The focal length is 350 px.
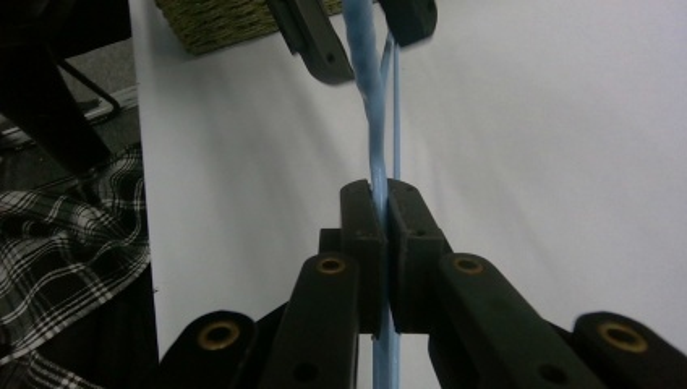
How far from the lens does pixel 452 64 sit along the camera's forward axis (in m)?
0.30

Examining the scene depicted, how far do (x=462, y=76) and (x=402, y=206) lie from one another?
0.24 m

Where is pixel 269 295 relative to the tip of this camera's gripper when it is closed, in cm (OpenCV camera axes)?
(-5.7, 6.0, 11.8)

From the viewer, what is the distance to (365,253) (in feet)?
0.26

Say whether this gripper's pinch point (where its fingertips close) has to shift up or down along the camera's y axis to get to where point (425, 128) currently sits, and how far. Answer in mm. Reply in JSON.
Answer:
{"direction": "up", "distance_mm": 57}

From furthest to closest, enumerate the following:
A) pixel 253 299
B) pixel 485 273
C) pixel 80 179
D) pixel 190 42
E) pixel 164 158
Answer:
pixel 80 179 > pixel 190 42 > pixel 164 158 > pixel 253 299 > pixel 485 273

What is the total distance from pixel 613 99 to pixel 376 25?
7.87 inches

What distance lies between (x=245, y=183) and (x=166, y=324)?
109 mm

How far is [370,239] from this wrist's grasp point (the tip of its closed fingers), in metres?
0.03

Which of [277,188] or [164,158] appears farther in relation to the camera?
[164,158]

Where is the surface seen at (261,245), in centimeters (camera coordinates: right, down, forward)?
(-5.7, 3.6, 24.5)

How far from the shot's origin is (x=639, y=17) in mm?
299

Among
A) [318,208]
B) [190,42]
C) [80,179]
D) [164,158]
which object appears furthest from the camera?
[80,179]

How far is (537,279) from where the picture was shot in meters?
0.22

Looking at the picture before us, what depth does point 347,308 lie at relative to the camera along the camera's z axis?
0.06 m

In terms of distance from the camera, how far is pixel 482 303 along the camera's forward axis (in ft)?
0.20

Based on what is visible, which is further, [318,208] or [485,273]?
[318,208]

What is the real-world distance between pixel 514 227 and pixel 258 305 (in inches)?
6.90

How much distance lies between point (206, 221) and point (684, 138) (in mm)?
345

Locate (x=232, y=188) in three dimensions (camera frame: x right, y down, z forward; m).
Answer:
(-0.084, -0.004, 0.267)

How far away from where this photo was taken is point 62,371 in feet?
0.82

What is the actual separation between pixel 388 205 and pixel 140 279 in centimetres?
27.7

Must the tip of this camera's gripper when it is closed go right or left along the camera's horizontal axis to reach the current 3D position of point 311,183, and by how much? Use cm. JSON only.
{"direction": "left", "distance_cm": 3.2}

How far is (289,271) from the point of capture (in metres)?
0.24

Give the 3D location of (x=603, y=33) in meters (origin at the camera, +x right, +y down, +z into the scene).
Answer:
(0.220, -0.136, 0.295)

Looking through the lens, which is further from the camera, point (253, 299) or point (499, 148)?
point (499, 148)

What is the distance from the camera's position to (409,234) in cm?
8.0
